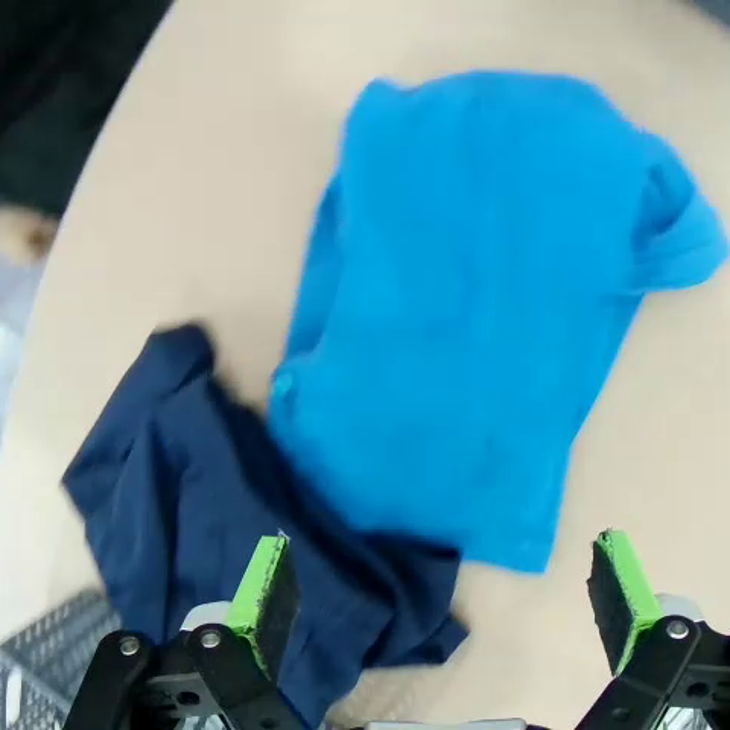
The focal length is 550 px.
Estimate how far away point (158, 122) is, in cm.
32.4
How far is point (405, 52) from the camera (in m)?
0.314
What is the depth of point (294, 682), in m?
0.280
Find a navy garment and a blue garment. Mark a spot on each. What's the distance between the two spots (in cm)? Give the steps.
Navy garment: at (177, 479), depth ≈ 31.2 cm
Blue garment: at (499, 224), depth ≈ 27.3 cm
Difference across the image ≈ 23.7 cm
Depth difference = 31.2 − 27.3 = 3.9 cm
Distance = √(difference across the image² + depth difference²) = √(23.7² + 3.9²) = 24.0 cm
